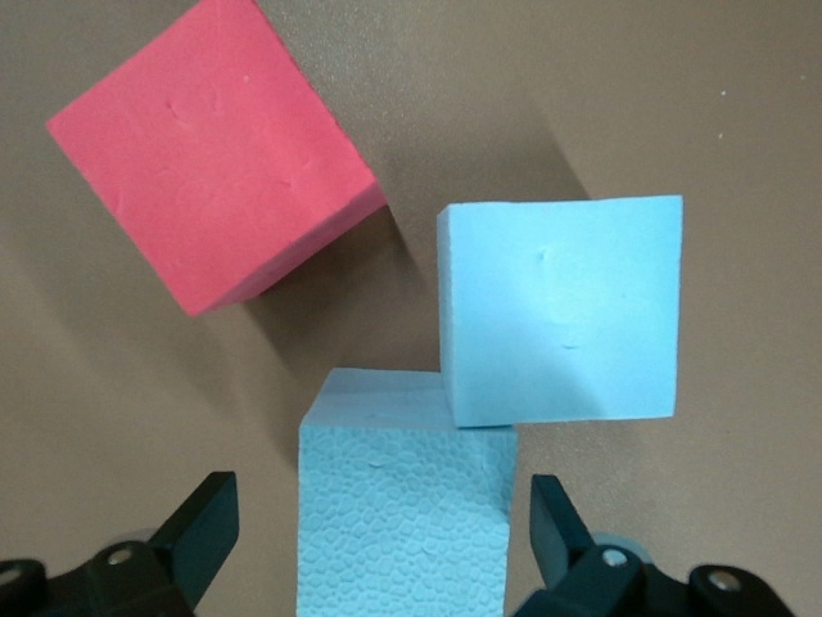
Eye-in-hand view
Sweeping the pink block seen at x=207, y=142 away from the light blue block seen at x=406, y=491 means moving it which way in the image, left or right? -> left
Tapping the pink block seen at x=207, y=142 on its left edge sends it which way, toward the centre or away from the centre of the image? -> toward the centre
